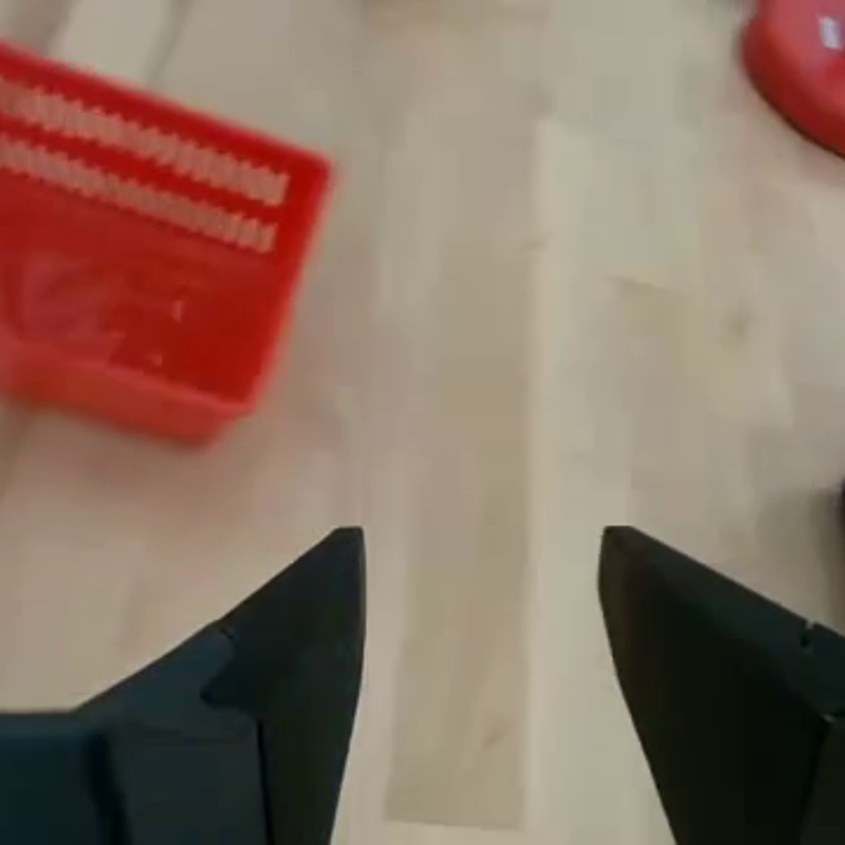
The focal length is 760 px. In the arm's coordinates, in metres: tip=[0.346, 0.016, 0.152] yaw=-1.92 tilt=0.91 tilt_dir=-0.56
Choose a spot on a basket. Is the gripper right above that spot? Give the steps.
Basket: pixel (29, 224)
Going straight down, the gripper lands at: (316, 726)
Error right in the picture ≈ -0.125 m
Error up in the picture ≈ 0.177 m
Picture right, in the arm's axes = (cos(yaw), sin(yaw)) = (cos(-1.92), sin(-1.92)) = (-0.342, -0.940)
Picture up, in the arm's axes = (-sin(yaw), cos(yaw)) = (0.940, -0.342)
Move = error right × picture right + error up × picture up = -0.125 × (-0.342, -0.940) + 0.177 × (0.940, -0.342) = (0.209, 0.057) m
New position = tip + move = (0.346, 0.016) + (0.209, 0.057) = (0.555, 0.073) m
Distance to move = √(0.209² + 0.057²) = 0.217 m
Lined up (within 0.02 m)? 0.217 ≥ 0.02, so no
